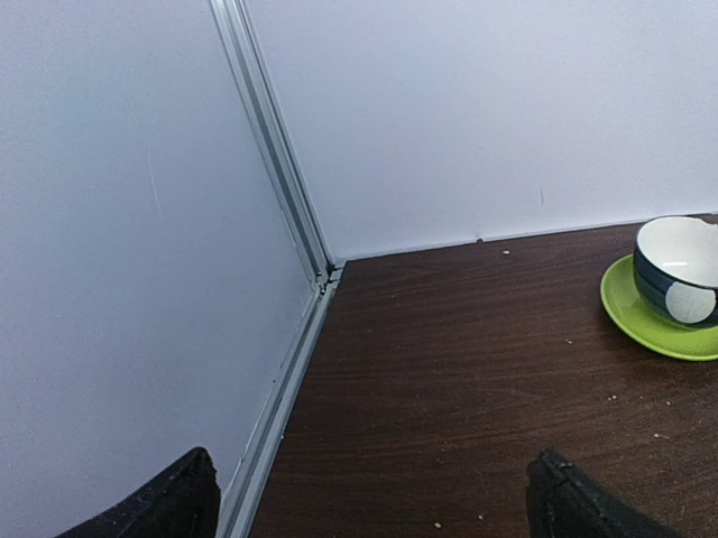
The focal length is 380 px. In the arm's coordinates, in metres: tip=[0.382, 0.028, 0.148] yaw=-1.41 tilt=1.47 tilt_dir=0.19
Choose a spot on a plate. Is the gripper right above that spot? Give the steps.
Plate: pixel (689, 344)
Spot straight below the gripper: below the picture
Offset right in the picture ≈ 0.230 m
Offset up in the picture ≈ 0.116 m
Picture right, in the arm's axes = (cos(yaw), sin(yaw)) = (cos(-1.41), sin(-1.41)) = (0.160, -0.987)
Picture up, in the arm's axes = (-sin(yaw), cos(yaw)) = (0.987, 0.160)
Move = offset right × picture right + offset up × picture up = 0.230 × (0.160, -0.987) + 0.116 × (0.987, 0.160) = (0.151, -0.208) m
Target = tip + move = (0.382, 0.028) + (0.151, -0.208) = (0.533, -0.180) m
Length of the move = √(0.151² + (-0.208)²) = 0.257 m
Lined up (within 0.02 m)? 0.257 ≥ 0.02, so no
